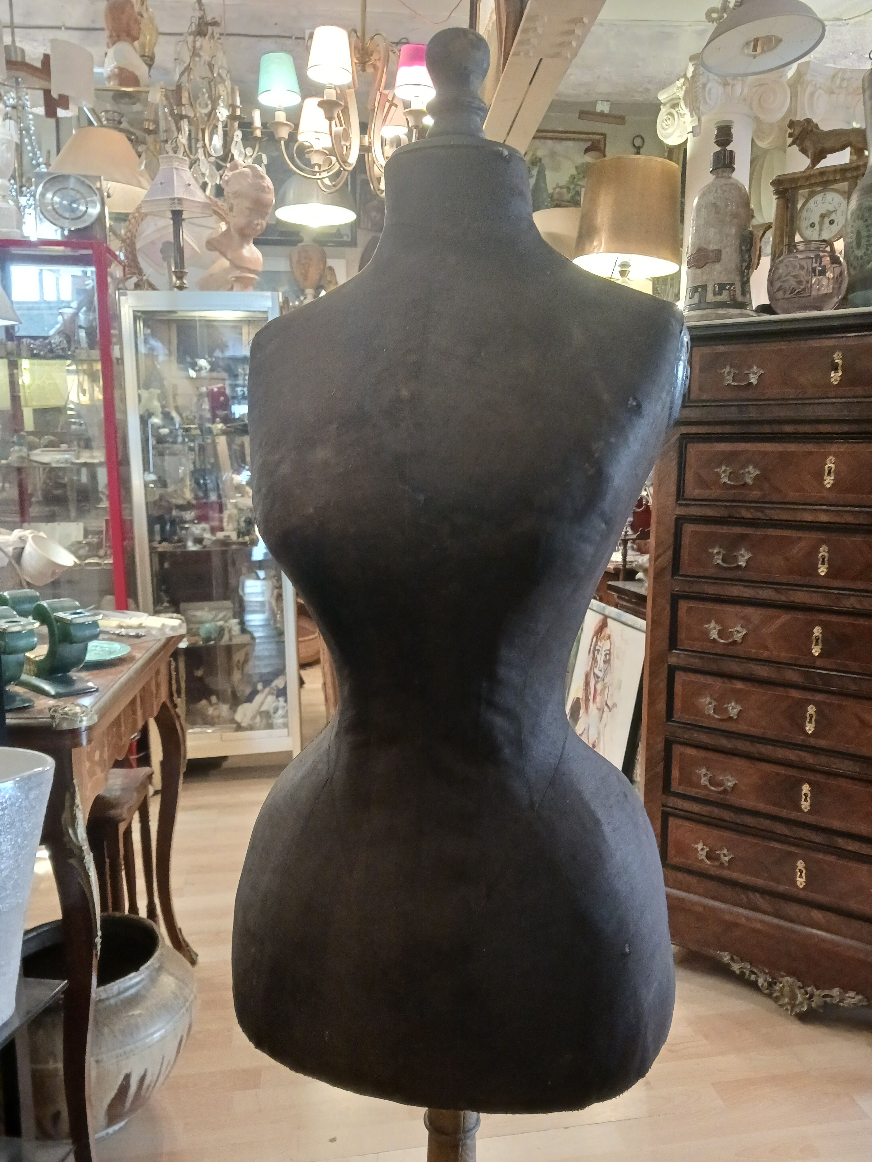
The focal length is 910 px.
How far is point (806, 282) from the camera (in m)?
1.73
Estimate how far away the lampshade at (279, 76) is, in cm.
242.0
